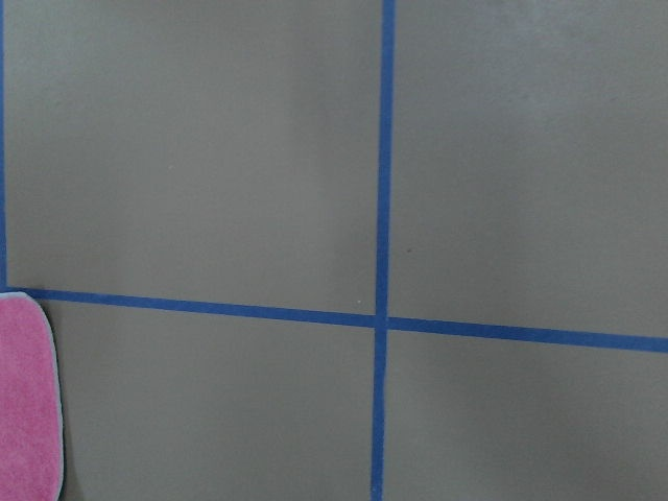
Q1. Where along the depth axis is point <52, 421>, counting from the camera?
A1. Around 47.5 cm.

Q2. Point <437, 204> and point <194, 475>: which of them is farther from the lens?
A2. Point <194, 475>.

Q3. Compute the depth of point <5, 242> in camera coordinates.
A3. Around 49.2 cm.

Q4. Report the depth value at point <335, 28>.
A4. Around 38.6 cm.

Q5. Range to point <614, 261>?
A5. Around 33.4 cm.

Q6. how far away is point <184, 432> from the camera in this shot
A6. Around 43.6 cm.

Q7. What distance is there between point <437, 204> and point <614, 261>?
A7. Around 12.8 cm.

